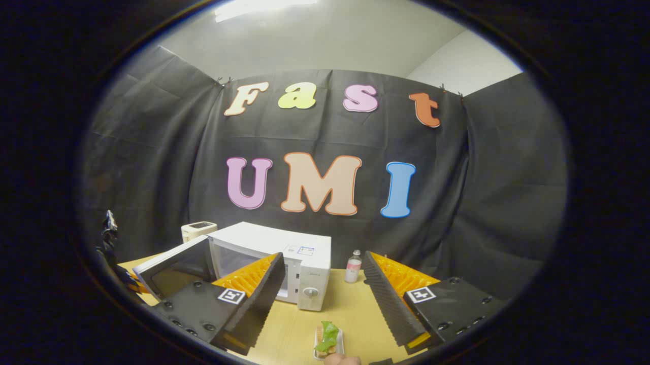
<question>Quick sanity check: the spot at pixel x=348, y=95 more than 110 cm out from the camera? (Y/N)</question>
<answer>N</answer>
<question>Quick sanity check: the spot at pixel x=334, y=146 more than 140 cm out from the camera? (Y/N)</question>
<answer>N</answer>
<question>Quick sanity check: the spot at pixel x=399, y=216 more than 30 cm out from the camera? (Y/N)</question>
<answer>Y</answer>
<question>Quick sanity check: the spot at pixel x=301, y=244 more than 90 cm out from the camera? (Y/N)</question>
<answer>N</answer>
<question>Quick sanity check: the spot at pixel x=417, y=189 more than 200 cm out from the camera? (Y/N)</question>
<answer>N</answer>
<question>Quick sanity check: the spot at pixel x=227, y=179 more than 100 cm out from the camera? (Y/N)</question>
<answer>N</answer>
